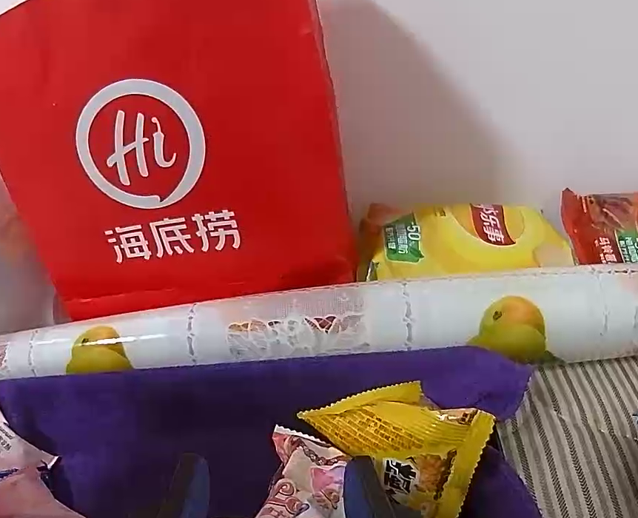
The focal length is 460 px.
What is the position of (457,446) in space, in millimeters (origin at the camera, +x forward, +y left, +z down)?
(158, -55, 69)

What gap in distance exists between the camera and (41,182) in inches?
10.32

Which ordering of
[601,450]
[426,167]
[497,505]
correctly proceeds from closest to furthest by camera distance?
[497,505] < [601,450] < [426,167]

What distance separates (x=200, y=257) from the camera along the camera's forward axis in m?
0.29

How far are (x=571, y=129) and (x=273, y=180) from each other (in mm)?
283

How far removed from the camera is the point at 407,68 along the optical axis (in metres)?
0.35

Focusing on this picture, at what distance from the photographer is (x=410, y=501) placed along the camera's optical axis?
0.549ft

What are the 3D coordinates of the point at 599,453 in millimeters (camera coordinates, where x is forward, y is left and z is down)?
(201, -160, 97)

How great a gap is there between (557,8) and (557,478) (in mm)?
360

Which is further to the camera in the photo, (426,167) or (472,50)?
(426,167)

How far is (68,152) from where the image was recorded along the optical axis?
0.25m

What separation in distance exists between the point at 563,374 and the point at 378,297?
13.5 centimetres

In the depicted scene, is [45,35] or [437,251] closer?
[45,35]

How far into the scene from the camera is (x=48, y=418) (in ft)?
0.81

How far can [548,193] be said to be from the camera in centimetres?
38.5

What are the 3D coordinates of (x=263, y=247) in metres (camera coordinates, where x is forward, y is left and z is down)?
(0.283, 0.034, -0.007)

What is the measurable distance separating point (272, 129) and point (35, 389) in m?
0.23

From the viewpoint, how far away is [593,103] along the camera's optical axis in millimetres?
345

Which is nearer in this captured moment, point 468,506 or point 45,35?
point 468,506

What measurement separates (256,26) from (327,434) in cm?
20.7

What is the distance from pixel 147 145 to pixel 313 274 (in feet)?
0.43

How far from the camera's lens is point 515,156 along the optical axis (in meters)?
0.37

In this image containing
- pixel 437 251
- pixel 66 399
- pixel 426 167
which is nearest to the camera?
pixel 66 399
